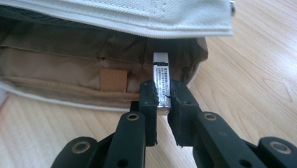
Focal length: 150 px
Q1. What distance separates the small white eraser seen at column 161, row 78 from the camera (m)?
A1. 0.097 m

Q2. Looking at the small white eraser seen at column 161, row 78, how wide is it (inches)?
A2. 0.4 in

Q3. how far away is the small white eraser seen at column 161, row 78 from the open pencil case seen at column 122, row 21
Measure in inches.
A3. 1.6 in

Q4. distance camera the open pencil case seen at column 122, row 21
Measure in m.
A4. 0.088 m

